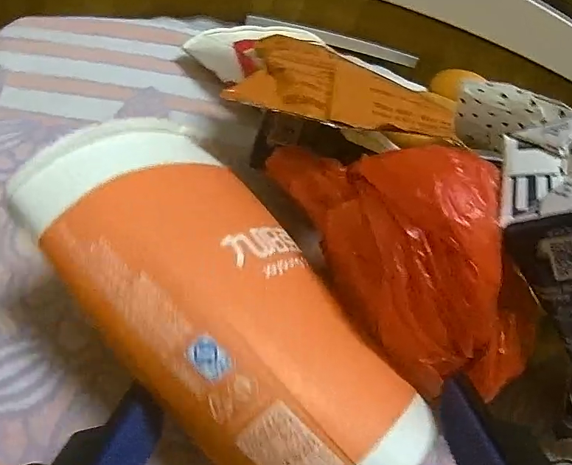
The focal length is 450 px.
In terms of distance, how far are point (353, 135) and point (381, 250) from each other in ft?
0.14

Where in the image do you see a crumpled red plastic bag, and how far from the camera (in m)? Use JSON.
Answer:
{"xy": [413, 251], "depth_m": 0.103}

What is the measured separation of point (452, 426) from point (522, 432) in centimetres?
2.2

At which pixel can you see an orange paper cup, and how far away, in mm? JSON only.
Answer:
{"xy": [222, 311], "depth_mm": 94}

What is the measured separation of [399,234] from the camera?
10.6 cm

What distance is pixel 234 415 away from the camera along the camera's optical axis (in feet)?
0.29

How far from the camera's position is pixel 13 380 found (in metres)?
0.12

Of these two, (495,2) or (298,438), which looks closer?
(298,438)

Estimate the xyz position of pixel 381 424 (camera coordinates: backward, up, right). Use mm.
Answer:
(-91, -42, 21)

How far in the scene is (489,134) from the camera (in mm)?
203

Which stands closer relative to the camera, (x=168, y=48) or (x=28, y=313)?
(x=28, y=313)

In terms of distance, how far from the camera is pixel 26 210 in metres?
0.10

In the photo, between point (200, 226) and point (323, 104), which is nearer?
point (200, 226)

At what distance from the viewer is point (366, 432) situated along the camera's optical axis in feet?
0.29

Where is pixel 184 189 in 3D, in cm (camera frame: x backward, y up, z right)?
(-10.7, 1.0, -2.4)

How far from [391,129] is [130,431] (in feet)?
0.35

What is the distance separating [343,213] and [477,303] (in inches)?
1.58

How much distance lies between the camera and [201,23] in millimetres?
303

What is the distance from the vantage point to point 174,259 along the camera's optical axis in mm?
97
